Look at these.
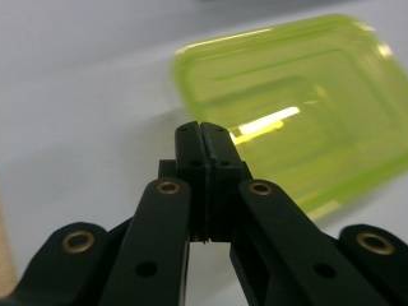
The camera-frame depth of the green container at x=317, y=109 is 232 millimeters.
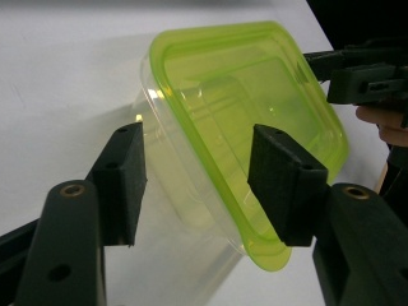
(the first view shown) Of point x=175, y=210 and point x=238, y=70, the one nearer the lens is point x=175, y=210.
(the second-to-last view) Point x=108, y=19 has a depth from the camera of 210 millimeters.
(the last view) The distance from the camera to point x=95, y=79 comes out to 147 millimeters.
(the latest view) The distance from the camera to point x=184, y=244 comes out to 149 millimeters.
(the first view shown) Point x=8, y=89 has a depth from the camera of 166 millimeters.
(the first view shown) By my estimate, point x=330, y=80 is 248 millimeters from the camera.
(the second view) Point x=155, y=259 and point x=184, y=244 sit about 20 millimeters from each other.
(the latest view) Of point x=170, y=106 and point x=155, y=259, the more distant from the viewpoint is point x=155, y=259.
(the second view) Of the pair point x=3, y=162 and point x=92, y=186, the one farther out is point x=3, y=162.
